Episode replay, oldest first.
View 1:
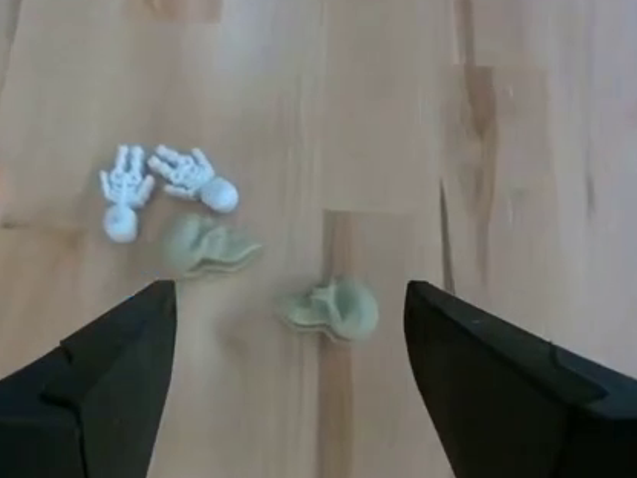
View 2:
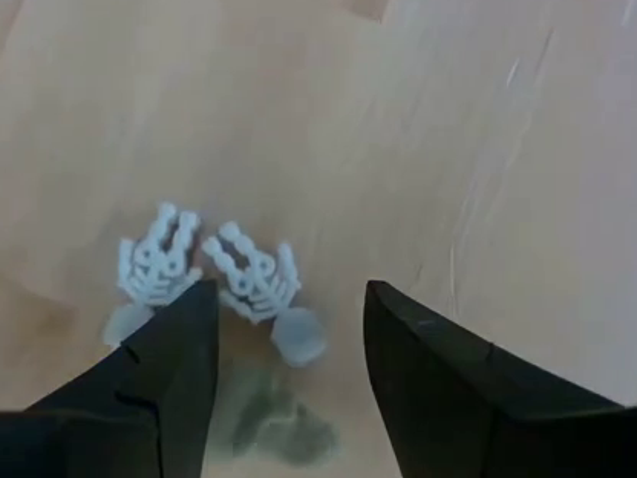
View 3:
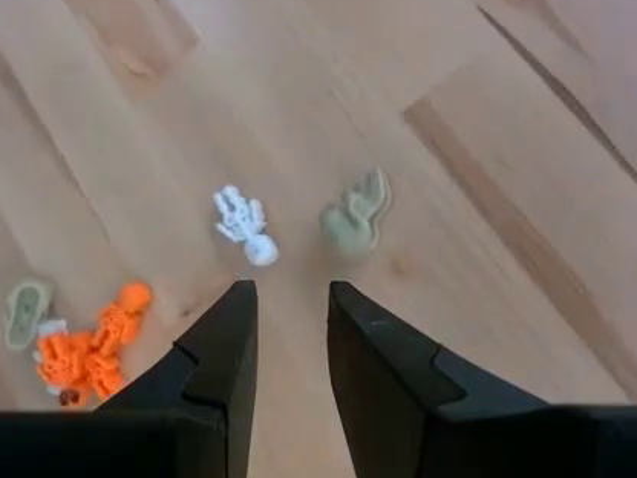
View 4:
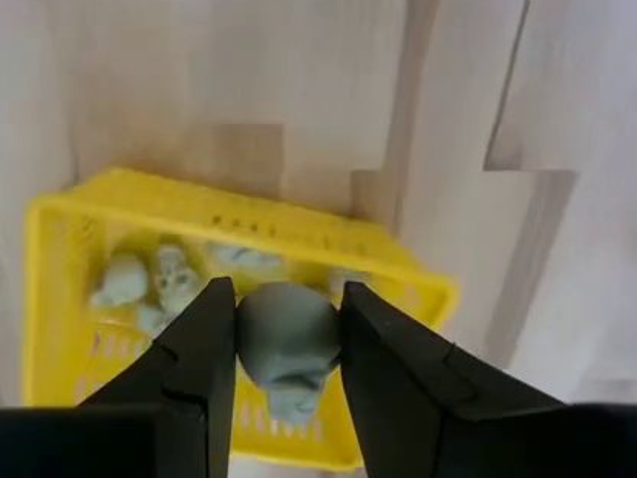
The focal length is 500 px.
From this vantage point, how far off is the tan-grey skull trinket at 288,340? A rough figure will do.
98 millimetres.
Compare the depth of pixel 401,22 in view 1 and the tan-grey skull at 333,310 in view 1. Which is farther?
Pixel 401,22 in view 1.
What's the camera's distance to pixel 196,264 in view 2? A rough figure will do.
114 millimetres.
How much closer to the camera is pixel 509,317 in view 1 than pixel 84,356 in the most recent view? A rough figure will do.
39 millimetres.
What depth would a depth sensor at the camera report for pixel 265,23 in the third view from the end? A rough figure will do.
123 millimetres.
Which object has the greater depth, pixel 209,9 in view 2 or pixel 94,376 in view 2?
Pixel 209,9 in view 2.
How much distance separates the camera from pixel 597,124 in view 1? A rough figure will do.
206 millimetres.
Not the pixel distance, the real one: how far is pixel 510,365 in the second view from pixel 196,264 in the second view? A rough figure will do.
69 millimetres.
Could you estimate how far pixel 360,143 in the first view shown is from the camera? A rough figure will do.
194 millimetres.
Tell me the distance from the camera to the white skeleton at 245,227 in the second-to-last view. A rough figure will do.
194 millimetres.
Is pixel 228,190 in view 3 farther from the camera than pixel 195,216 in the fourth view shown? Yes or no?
Yes.
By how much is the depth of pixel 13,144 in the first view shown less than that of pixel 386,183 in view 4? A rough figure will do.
44 millimetres.
